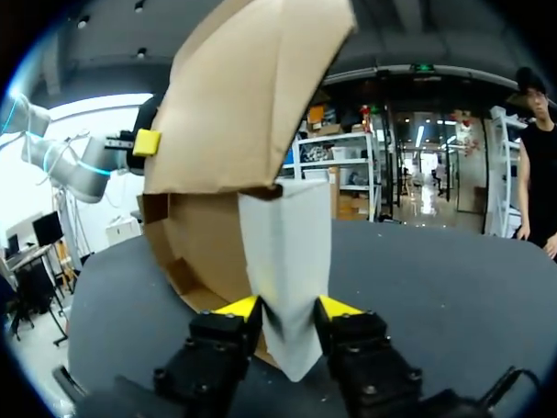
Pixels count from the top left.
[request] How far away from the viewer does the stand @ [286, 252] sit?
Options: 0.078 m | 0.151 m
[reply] 0.078 m
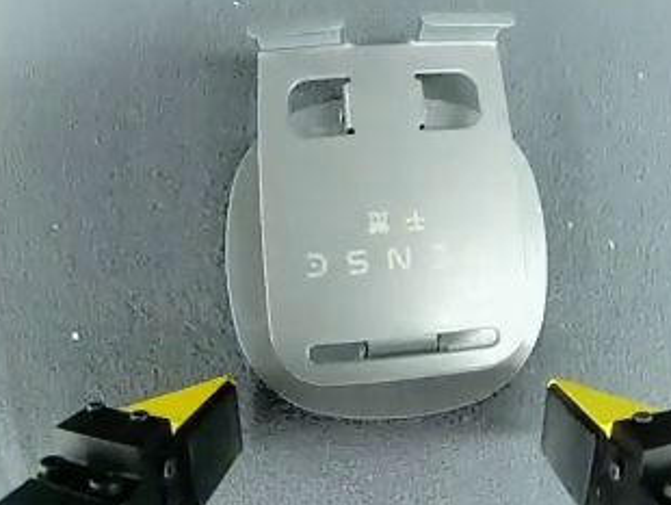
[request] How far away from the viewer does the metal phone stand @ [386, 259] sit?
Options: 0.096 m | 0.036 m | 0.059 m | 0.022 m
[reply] 0.096 m
